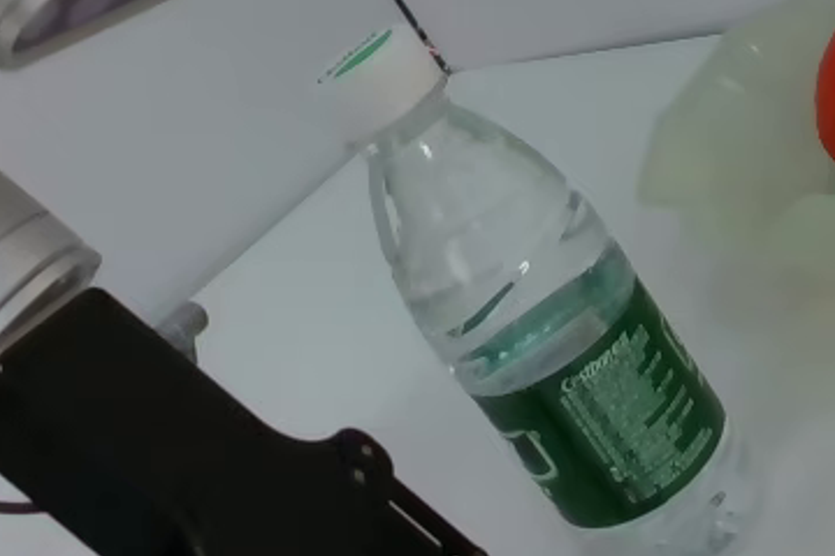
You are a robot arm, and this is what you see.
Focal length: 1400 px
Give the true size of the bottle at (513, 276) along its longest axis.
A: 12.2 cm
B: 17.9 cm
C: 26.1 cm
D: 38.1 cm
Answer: B: 17.9 cm
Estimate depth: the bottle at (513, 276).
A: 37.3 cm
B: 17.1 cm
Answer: A: 37.3 cm
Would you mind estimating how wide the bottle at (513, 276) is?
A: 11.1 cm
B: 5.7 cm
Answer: B: 5.7 cm
